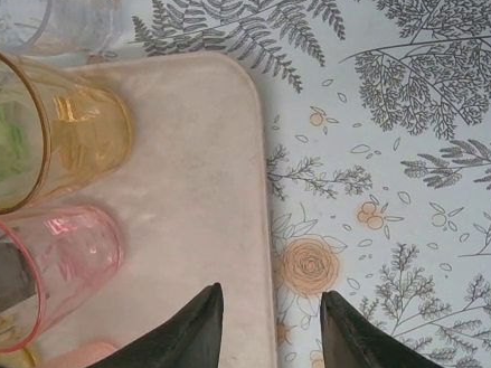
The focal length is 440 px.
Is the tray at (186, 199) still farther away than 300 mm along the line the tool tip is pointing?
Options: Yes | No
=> No
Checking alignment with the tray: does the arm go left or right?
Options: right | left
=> left
